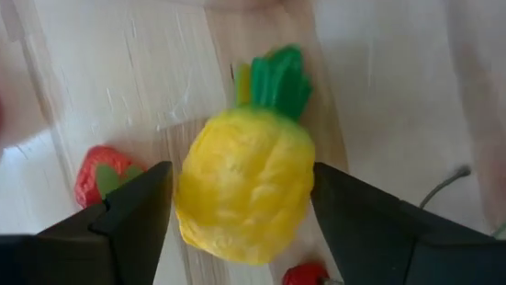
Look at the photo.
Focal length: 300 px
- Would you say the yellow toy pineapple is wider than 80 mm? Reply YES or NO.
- NO
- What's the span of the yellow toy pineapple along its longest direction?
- Approximately 78 mm
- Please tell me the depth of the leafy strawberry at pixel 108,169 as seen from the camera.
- Approximately 125 mm
